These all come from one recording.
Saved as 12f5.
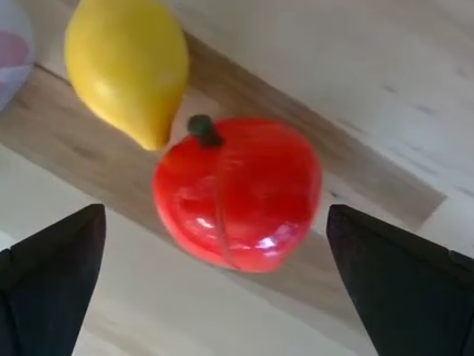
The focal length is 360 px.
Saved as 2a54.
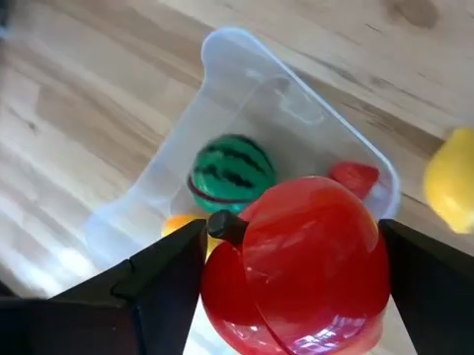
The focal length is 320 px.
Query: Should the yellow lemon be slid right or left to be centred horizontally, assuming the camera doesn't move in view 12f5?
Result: Right
